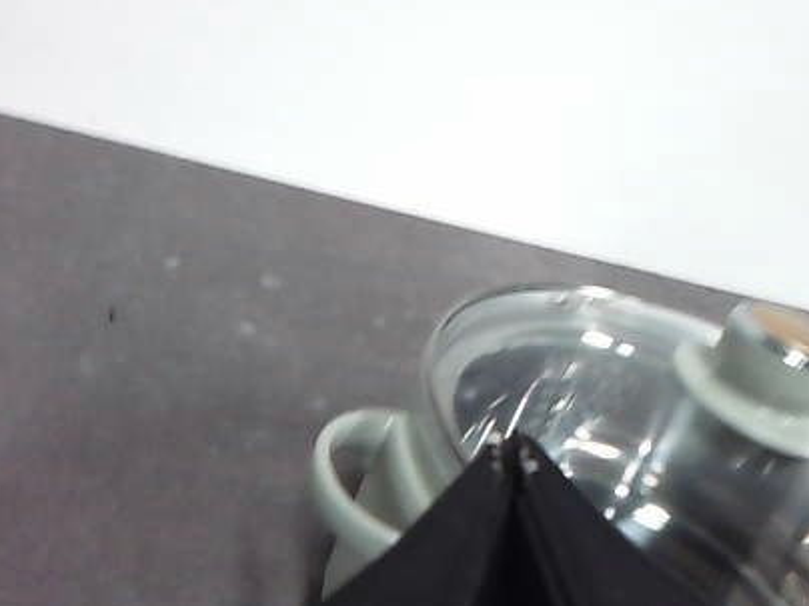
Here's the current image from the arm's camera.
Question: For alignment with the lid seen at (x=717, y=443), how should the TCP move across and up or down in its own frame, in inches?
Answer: 2.9 to the right, then 3.8 down

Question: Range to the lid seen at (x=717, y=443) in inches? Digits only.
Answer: 13.0

